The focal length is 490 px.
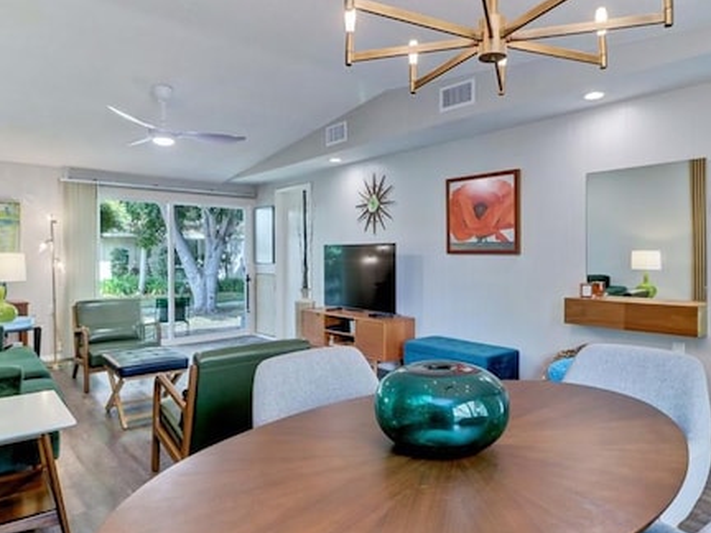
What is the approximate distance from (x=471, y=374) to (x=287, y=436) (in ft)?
1.82

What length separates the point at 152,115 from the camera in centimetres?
504

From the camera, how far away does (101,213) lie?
696 centimetres

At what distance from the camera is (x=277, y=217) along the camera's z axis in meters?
7.69

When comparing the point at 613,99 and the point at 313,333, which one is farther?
the point at 313,333

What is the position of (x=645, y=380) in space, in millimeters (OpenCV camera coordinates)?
(1135, 447, 1865)

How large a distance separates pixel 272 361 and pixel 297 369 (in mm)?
100

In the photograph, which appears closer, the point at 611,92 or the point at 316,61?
the point at 611,92

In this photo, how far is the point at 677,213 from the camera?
3.27 m

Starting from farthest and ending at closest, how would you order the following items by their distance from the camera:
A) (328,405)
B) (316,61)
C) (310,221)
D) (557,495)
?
(310,221) → (316,61) → (328,405) → (557,495)

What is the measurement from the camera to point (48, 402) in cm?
251

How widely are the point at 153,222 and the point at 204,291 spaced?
1.28 m

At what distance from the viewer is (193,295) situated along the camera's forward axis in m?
7.69

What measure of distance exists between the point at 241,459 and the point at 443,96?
12.0 feet

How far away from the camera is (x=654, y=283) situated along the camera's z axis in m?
3.39

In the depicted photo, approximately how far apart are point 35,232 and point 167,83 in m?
3.40

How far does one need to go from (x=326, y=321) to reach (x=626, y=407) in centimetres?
454

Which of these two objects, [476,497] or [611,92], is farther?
[611,92]

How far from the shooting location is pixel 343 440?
1382 millimetres

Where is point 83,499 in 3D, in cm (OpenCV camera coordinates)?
(-146, 126, 274)

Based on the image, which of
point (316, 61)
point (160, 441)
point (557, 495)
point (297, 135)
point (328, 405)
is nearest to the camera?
point (557, 495)

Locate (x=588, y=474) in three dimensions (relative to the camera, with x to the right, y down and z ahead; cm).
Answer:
(55, 49, 113)

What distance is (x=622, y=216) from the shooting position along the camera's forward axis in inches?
140
